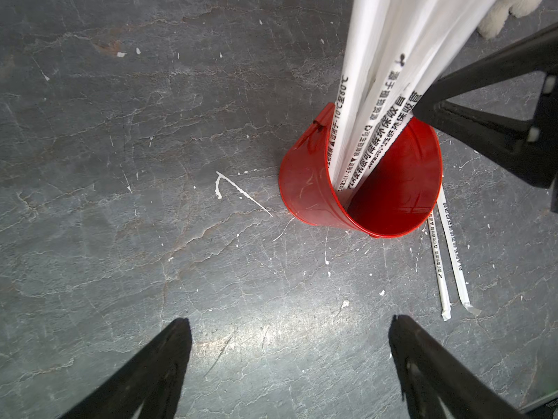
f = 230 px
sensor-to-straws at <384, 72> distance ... 9.9 cm
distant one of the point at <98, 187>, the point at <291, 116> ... the point at <291, 116>
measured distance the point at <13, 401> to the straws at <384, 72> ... 32.8 cm
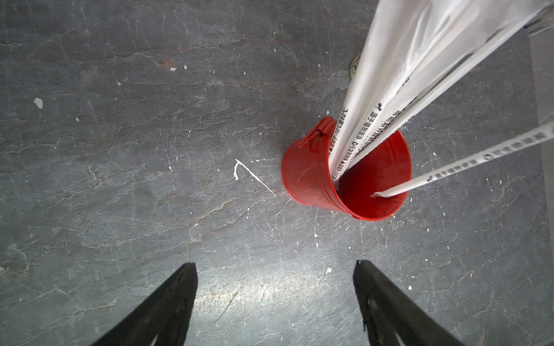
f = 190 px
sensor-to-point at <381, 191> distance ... 20.4 cm
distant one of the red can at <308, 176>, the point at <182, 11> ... the point at <182, 11>
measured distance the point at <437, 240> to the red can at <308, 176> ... 32.1 cm
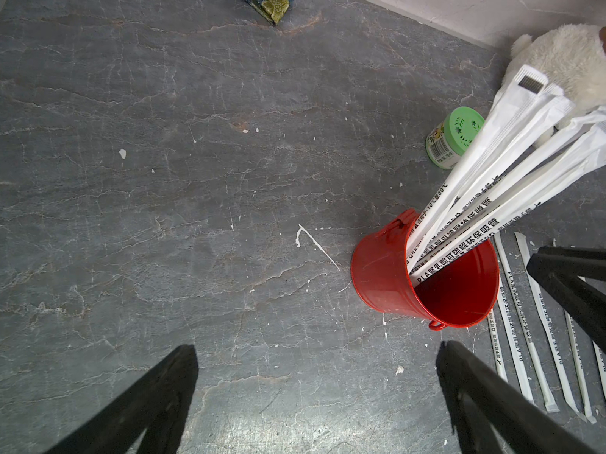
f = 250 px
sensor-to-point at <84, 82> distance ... 28.6 cm
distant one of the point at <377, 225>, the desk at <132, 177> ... the point at <377, 225>
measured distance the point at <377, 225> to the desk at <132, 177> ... 28.1 cm
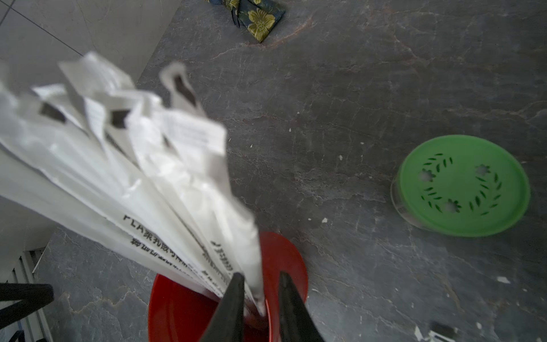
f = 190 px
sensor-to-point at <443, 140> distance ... 14.3 cm
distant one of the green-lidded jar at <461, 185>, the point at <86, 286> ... the point at <86, 286>
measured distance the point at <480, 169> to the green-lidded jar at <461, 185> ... 1.5 cm
